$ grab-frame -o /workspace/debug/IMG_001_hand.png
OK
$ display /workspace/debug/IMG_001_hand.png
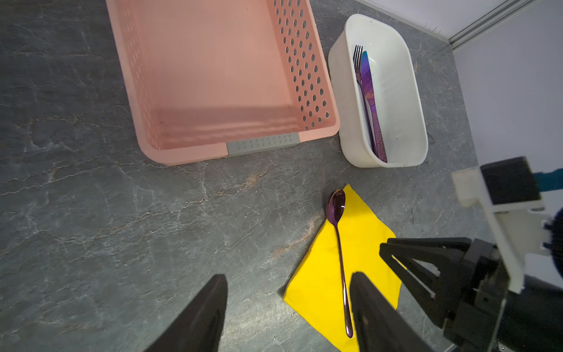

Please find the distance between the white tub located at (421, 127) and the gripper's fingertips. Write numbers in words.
thirty-nine centimetres
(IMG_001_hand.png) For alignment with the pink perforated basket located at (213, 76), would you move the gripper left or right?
left
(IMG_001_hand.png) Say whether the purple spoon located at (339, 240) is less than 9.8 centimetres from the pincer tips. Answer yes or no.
no
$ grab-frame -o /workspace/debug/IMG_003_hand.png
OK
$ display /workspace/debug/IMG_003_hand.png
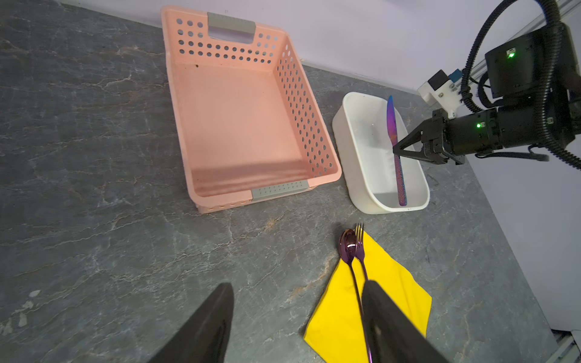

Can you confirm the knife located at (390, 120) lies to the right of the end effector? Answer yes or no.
yes
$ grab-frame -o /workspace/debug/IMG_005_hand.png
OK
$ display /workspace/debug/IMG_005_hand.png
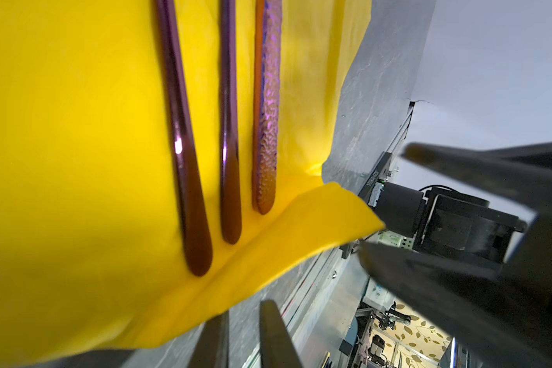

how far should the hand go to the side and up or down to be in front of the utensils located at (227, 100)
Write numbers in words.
zero centimetres left, then seven centimetres up
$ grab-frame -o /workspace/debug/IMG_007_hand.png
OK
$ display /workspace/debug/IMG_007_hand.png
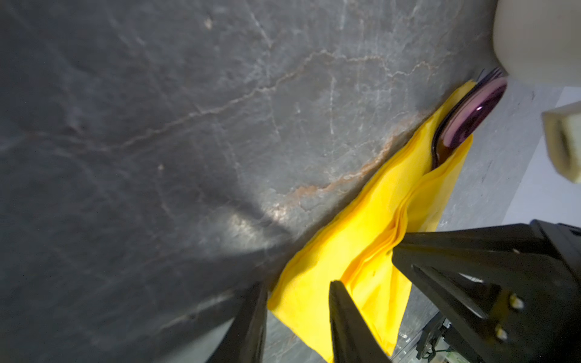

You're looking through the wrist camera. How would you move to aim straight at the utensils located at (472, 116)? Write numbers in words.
eleven centimetres right, then six centimetres up
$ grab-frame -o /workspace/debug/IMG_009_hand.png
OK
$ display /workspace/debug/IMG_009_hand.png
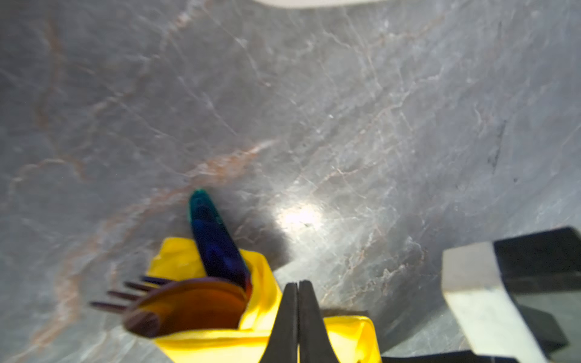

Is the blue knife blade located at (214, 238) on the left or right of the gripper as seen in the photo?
left
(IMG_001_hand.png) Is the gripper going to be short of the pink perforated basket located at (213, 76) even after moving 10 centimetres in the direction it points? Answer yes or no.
yes
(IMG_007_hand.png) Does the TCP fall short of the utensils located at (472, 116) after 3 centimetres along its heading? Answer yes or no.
yes
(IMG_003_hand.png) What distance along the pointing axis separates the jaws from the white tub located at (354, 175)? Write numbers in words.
twenty-eight centimetres
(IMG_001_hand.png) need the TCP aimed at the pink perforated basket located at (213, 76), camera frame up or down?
up
